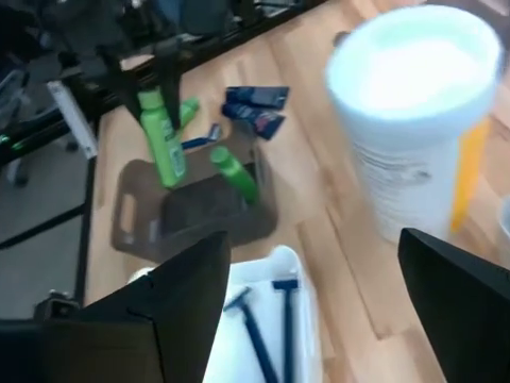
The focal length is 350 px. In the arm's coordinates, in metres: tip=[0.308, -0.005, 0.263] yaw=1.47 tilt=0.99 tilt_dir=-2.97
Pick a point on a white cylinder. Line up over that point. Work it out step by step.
White cylinder: pixel (414, 64)
Where the gripper would land: (412, 356)
Gap right in the picture: about 0.048 m
Gap up in the picture: about 0.138 m
Picture right, in the arm's axes = (cos(yaw), sin(yaw)) = (cos(1.47), sin(1.47)) = (0.101, 0.995)
Picture up, in the arm's axes = (-sin(yaw), cos(yaw)) = (-0.995, 0.101)
Move = gap right * picture right + gap up * picture up = 0.048 * (0.101, 0.995) + 0.138 * (-0.995, 0.101) = (-0.132, 0.062) m
New position = tip + move = (0.308, -0.005) + (-0.132, 0.062) = (0.176, 0.057) m
Distance to move = sqrt((-0.132)^2 + 0.062^2) = 0.146 m
Lined up to begin with (within 0.02 m)? 0.146 >= 0.02, so no
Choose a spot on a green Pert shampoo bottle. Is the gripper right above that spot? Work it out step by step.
Green Pert shampoo bottle: pixel (155, 121)
Where the gripper would land: (412, 356)
Gap right in the picture: about -0.187 m
Gap up in the picture: about 0.196 m
Picture right, in the arm's axes = (cos(yaw), sin(yaw)) = (cos(1.47), sin(1.47)) = (0.101, 0.995)
Picture up, in the arm's axes = (-sin(yaw), cos(yaw)) = (-0.995, 0.101)
Move = gap right * picture right + gap up * picture up = -0.187 * (0.101, 0.995) + 0.196 * (-0.995, 0.101) = (-0.214, -0.166) m
New position = tip + move = (0.308, -0.005) + (-0.214, -0.166) = (0.094, -0.171) m
Distance to move = sqrt((-0.214)^2 + (-0.166)^2) = 0.271 m
Lined up (within 0.02 m)? 0.271 >= 0.02, so no
